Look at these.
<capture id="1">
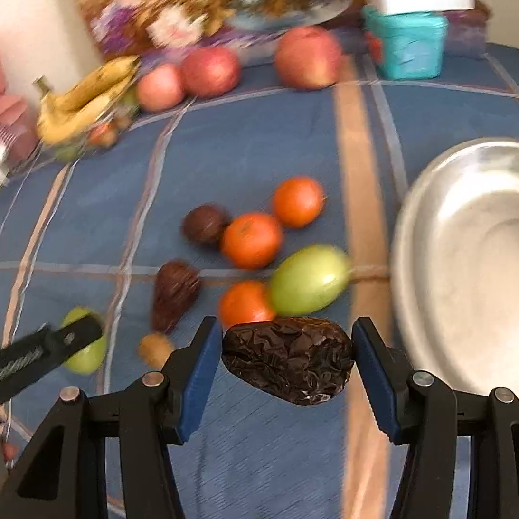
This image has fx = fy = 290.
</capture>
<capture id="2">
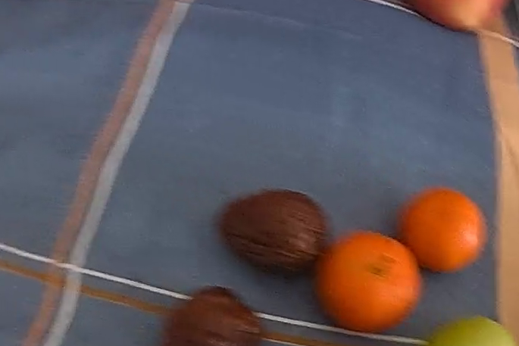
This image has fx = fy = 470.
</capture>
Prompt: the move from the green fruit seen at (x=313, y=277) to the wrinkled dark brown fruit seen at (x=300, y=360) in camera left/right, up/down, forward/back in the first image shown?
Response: Left 0.011 metres, then down 0.023 metres, then back 0.064 metres.

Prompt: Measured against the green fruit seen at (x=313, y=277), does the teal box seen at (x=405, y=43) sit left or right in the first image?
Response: Right.

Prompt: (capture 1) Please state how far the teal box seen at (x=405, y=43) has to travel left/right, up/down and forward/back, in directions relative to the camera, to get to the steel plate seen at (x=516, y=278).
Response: Right 0.039 metres, then down 0.234 metres, then back 0.071 metres.

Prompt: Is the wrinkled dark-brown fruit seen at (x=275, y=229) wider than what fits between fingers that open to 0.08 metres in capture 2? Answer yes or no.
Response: No.

